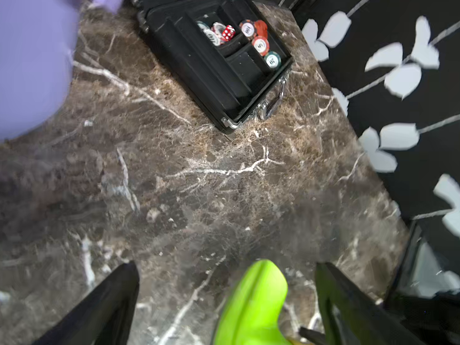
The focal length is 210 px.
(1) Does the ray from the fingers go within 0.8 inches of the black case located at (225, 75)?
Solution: no
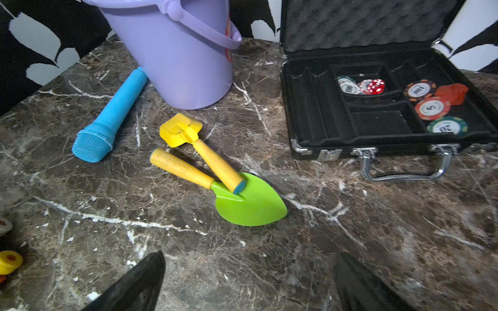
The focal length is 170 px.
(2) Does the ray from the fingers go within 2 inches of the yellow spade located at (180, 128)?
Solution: no
